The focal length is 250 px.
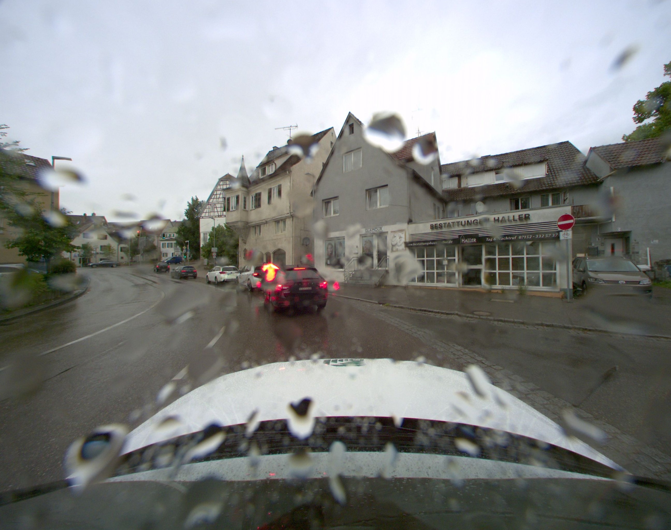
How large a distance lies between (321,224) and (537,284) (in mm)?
13410

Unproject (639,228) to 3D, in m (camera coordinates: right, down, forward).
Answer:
(19.02, -2.17, 15.95)

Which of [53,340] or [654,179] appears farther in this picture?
[654,179]

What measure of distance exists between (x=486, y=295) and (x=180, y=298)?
14429 mm

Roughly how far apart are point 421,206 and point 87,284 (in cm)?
2647

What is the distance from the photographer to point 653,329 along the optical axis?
5714mm

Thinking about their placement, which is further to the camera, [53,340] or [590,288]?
[590,288]

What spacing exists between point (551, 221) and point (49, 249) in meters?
22.5

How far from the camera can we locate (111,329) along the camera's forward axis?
6433 mm

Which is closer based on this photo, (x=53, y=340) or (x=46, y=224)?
(x=53, y=340)

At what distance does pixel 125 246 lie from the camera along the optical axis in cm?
6833

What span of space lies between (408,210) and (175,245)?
75053 mm

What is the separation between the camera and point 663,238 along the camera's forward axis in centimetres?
1544

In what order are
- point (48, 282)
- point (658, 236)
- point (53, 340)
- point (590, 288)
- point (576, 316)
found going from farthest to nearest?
point (658, 236), point (48, 282), point (590, 288), point (576, 316), point (53, 340)

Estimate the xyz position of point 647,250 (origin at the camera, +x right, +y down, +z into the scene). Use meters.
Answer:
(19.31, -0.79, 15.75)

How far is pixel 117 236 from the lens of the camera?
219 feet

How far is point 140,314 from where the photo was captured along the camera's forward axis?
8.37 meters

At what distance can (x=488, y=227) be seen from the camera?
12210mm

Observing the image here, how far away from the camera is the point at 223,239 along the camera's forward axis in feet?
126

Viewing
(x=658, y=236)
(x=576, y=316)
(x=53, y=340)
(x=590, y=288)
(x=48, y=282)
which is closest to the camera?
(x=53, y=340)

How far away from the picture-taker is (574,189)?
60.2 ft

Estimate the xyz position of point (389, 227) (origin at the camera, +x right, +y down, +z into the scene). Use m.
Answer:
(3.03, -2.21, 15.42)

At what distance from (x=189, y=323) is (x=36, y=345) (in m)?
2.76
